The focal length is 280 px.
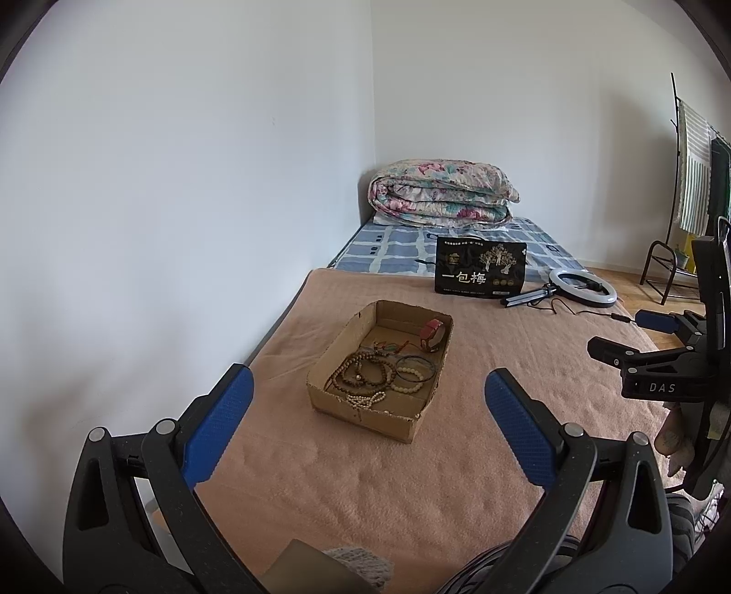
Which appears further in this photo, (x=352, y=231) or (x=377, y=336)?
(x=352, y=231)

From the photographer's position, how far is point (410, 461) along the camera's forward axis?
0.32 metres

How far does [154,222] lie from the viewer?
10.99 inches

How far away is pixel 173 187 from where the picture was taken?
0.30 meters

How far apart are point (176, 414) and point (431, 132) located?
182.6 cm

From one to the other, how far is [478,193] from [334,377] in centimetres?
115.0

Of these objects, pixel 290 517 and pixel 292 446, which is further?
pixel 292 446

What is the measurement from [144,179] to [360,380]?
1.441 ft

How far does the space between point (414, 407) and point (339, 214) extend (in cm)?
81.3

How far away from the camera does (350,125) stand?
106.9cm

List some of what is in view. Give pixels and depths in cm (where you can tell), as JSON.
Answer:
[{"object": "tan blanket", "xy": [457, 457], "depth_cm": 31.9}, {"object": "pale bead bracelet", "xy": [409, 387]}]

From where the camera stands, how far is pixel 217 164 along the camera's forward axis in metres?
0.38

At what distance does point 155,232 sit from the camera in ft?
0.93

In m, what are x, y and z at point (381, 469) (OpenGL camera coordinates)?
(0.019, -0.237, -0.314)

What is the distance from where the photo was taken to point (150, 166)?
0.25m

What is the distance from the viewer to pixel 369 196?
4.238 ft

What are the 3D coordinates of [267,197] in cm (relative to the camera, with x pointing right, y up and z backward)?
(-20.9, 19.1, -54.9)

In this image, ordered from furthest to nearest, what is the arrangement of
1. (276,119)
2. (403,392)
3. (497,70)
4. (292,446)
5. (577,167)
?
(577,167) → (497,70) → (276,119) → (403,392) → (292,446)
